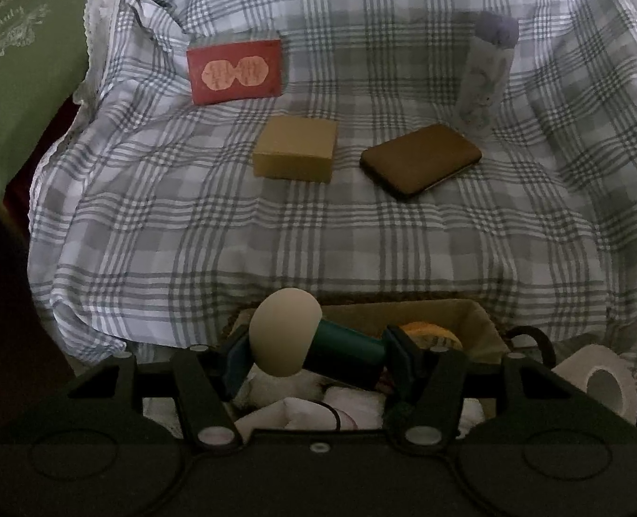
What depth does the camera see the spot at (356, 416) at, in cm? 27.0 centimeters.
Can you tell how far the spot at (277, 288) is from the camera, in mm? 302 millimeters.
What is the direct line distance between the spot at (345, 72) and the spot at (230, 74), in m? 0.186 meters.
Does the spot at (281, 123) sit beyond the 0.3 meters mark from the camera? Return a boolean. True
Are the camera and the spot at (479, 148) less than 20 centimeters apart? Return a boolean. False
